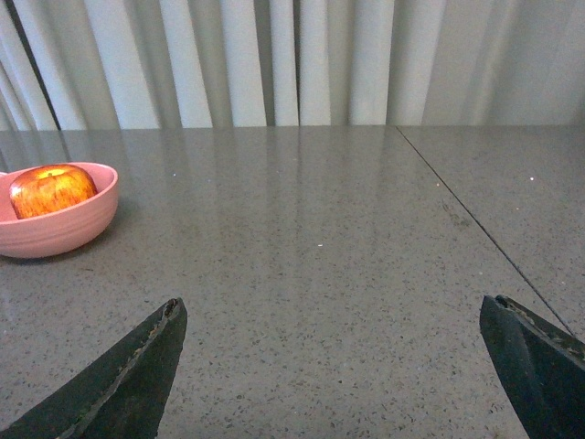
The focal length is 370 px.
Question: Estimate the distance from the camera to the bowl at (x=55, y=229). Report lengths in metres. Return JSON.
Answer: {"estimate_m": 0.292}

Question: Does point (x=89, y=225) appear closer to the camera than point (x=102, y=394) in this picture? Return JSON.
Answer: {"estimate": false}

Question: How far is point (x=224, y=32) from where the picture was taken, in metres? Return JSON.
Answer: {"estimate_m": 0.634}

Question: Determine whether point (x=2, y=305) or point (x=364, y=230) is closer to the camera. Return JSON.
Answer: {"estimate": "point (x=2, y=305)"}

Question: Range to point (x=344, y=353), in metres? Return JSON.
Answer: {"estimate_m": 0.239}

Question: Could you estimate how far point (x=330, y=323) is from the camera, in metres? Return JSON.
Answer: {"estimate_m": 0.262}

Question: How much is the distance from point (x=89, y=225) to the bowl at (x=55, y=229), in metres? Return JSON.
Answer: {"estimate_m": 0.028}

